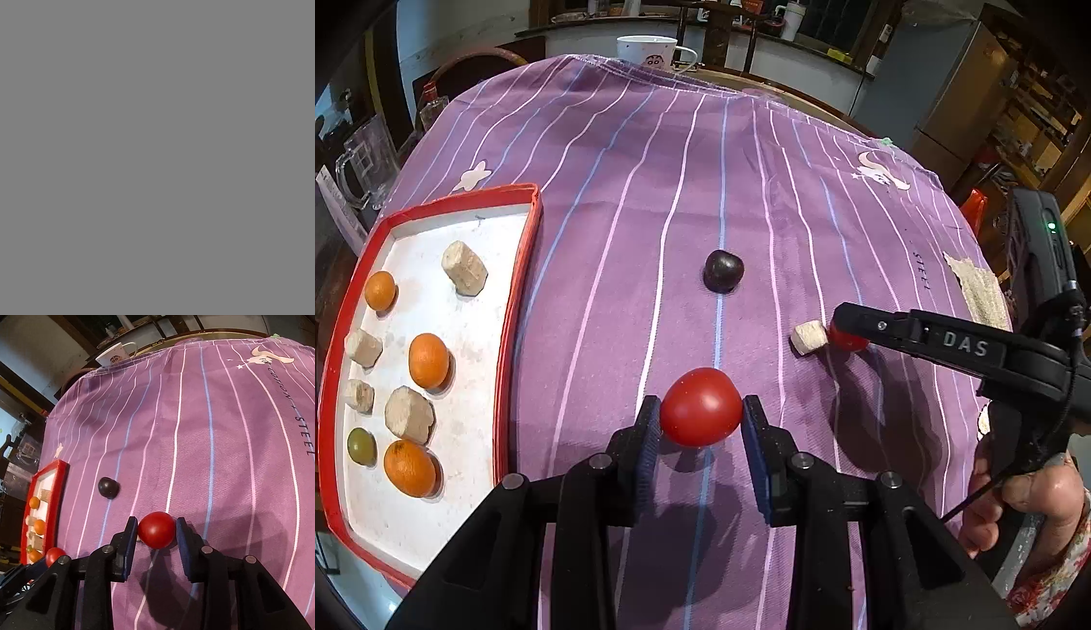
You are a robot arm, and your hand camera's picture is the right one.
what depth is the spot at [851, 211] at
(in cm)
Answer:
30.4 cm
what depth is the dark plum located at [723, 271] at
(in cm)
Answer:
20.1 cm
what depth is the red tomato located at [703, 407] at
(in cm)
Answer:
10.7 cm
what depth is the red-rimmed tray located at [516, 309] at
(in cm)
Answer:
15.8 cm
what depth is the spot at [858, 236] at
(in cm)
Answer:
28.2 cm
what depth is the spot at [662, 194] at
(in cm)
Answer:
24.8 cm
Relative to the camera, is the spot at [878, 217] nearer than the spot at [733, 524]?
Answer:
no
